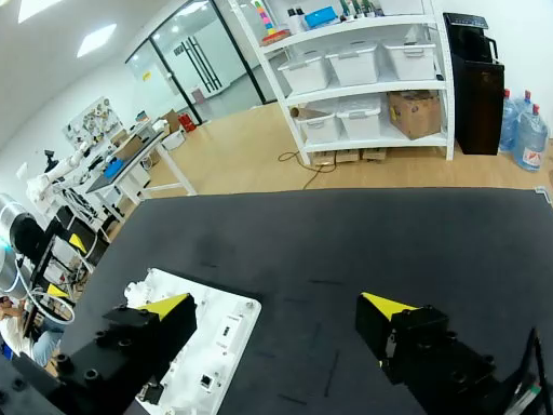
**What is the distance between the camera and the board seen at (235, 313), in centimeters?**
Depth: 29.6 cm.

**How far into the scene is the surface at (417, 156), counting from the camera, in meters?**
Estimated at 1.326 m.

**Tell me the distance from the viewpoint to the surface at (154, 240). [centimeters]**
52.9 cm from the camera.

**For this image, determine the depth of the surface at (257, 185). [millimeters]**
The surface at (257, 185) sits about 1807 mm away.

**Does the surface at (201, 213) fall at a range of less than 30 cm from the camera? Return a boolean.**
False

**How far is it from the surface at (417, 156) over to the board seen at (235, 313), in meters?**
About 1.535 m apart.

